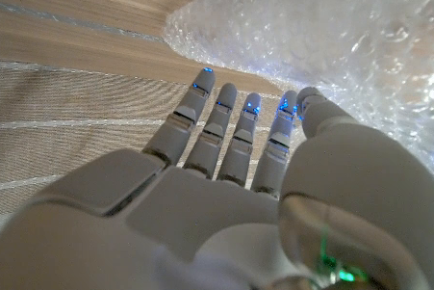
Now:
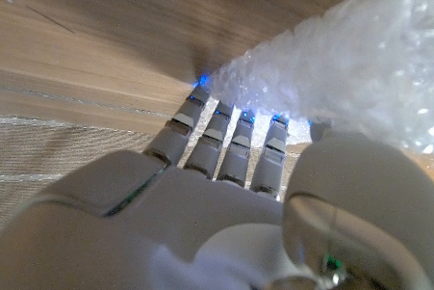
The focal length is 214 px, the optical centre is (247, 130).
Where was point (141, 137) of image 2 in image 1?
[120, 79]
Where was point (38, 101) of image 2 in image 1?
[0, 23]
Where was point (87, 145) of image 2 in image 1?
[60, 90]
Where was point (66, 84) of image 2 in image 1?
out of view
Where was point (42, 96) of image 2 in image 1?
[7, 12]
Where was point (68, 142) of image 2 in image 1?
[38, 86]
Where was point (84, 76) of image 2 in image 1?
out of view
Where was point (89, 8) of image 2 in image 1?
out of view
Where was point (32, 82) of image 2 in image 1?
out of view
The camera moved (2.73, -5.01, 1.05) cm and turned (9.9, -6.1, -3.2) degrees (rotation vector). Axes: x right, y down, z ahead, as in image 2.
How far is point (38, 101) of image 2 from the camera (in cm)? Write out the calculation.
Match in image 1: (0, 23)
Lens distortion: small, but non-square pixels can throw off triangulation
Depth by eye ≈ 30.0 cm
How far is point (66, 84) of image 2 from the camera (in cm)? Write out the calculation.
Match in image 1: out of view, so can't triangulate
Depth by eye ≈ 21.0 cm
